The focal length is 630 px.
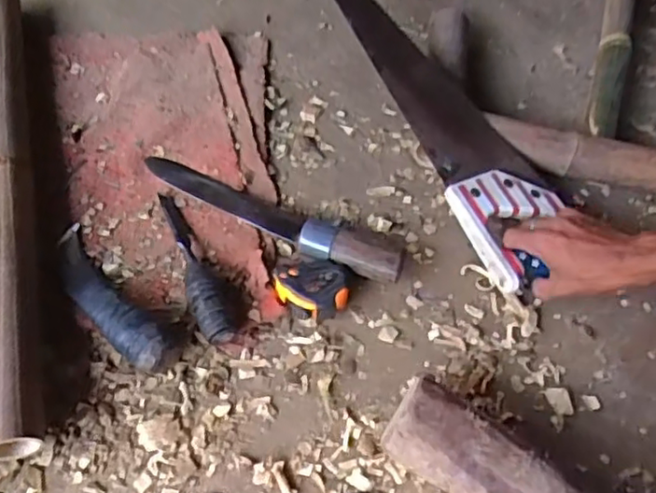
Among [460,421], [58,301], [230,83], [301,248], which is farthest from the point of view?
[230,83]

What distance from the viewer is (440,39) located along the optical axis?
76.2 cm

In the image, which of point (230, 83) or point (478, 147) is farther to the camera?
point (230, 83)

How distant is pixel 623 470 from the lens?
22.84 inches

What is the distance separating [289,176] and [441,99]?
0.622ft

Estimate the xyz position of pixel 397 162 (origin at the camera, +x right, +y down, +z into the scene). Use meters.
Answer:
(0.078, -0.097, 0.735)

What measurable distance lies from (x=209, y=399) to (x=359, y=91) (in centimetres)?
42.5

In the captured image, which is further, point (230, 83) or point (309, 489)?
point (230, 83)

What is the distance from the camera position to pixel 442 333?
0.629 m

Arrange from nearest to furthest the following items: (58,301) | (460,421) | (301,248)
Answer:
(460,421), (58,301), (301,248)

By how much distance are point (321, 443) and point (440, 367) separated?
135 millimetres

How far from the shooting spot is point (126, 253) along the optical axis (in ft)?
2.127

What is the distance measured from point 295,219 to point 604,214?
0.336 metres

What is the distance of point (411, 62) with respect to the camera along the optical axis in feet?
2.377

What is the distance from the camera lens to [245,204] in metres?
0.678

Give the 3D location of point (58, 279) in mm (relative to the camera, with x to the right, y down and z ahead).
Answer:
(-270, 33, 612)

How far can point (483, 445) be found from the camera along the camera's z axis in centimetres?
51.5

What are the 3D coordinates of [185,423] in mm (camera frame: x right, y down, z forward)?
(-130, 159, 567)

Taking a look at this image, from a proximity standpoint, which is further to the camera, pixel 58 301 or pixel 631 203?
pixel 631 203

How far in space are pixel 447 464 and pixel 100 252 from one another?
1.285 feet

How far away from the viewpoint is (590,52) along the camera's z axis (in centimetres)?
82.7

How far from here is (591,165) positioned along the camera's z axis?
696 millimetres

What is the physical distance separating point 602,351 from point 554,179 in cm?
19.1
